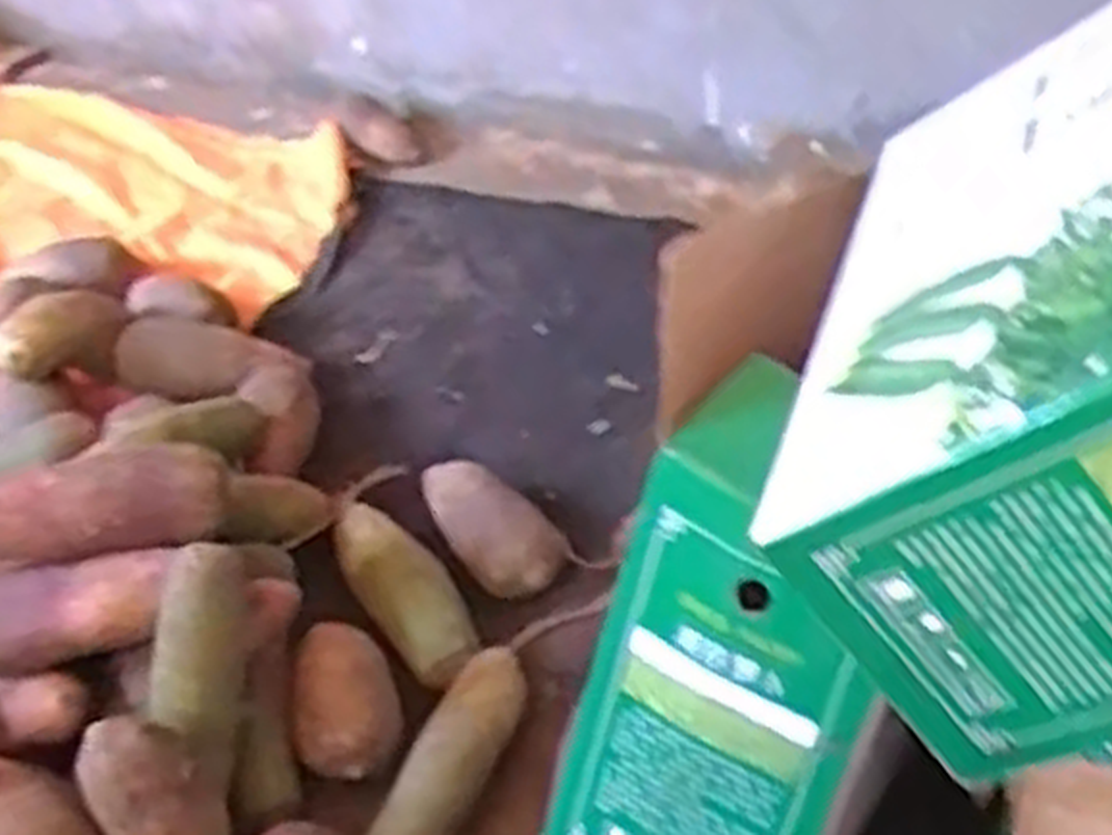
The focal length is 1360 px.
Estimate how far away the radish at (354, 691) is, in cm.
96.8
